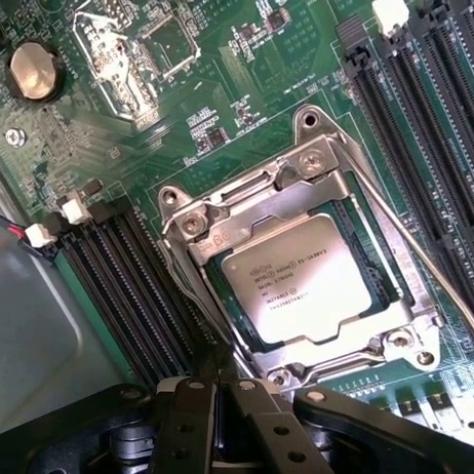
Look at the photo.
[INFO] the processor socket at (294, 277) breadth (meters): 0.043
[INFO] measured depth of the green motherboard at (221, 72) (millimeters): 139
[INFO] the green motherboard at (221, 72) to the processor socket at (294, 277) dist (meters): 0.076
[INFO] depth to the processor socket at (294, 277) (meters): 0.144
